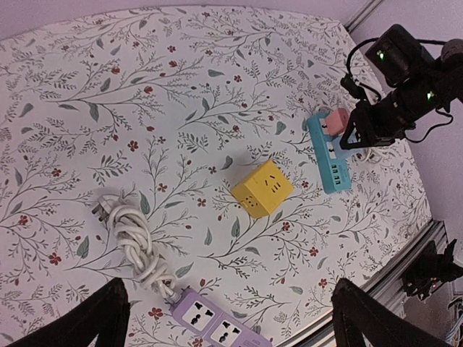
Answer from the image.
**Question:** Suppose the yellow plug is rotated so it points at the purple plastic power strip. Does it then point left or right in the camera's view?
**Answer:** Left.

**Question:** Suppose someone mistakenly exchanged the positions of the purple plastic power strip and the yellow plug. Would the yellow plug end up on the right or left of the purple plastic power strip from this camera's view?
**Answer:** Left.

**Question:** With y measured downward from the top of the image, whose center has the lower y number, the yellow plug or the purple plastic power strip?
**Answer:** The yellow plug.

